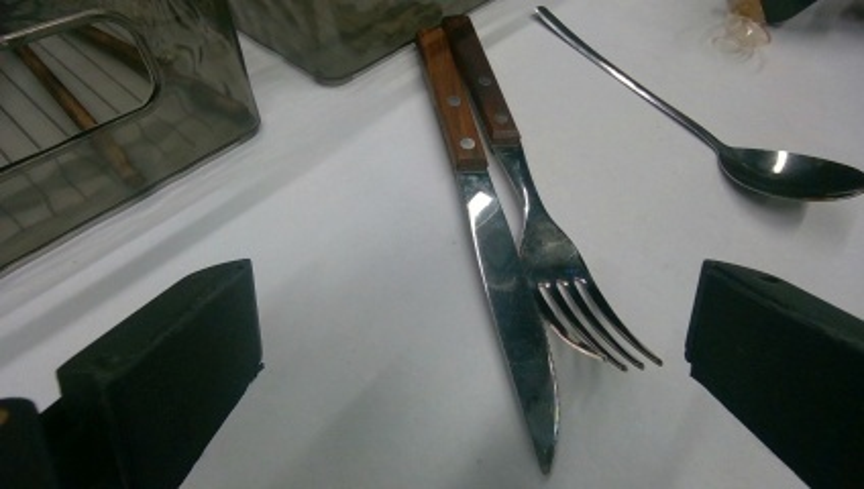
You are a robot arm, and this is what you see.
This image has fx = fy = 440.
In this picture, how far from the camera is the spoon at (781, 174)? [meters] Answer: Roughly 0.177 meters.
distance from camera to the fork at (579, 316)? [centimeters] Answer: Roughly 14.1 centimeters.
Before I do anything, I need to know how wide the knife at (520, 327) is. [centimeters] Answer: Roughly 1.4 centimeters.
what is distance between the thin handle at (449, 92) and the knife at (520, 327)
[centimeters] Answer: Roughly 11.3 centimeters.
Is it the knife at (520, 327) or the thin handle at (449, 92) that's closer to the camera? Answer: The knife.
